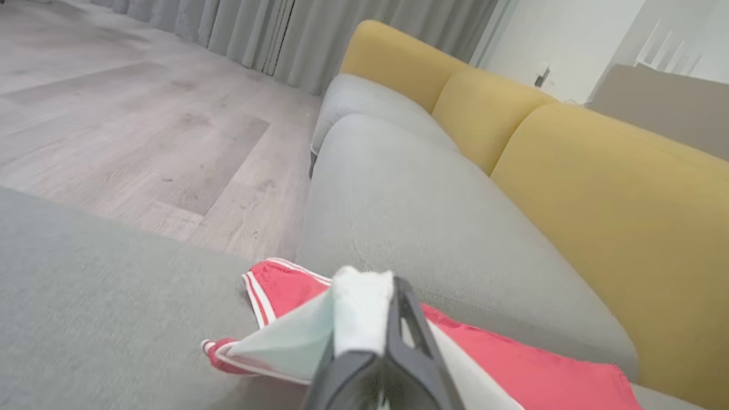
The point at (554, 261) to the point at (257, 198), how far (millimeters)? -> Close to 949 mm.
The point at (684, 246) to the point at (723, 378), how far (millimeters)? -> Close to 237 mm.
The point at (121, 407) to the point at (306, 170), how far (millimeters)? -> Close to 1721 mm.
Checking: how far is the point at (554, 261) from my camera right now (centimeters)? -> Its depth is about 85.7 cm.
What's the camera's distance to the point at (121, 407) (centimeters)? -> 22.4 cm.
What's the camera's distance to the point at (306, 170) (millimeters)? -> About 1922 mm from the camera.
